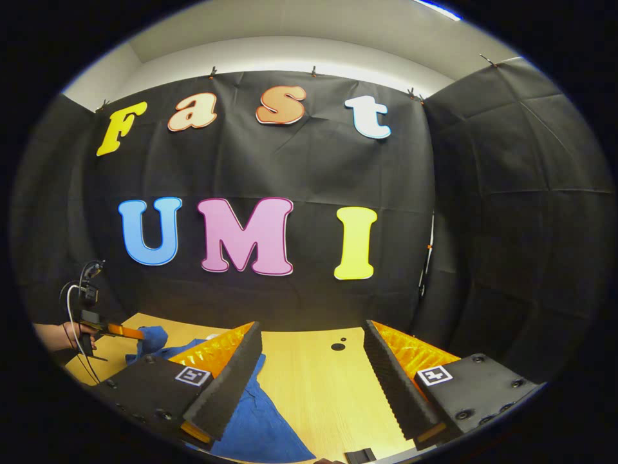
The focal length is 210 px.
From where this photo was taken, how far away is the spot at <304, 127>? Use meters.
Looks like 0.748 m.
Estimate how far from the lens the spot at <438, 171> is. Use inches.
Looks like 31.7 in.
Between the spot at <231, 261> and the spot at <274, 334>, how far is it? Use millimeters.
Around 398 mm.
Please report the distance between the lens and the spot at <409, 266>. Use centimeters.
Its depth is about 84.5 cm.
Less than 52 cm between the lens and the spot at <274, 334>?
No.
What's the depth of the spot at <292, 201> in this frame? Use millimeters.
That's 750 mm.
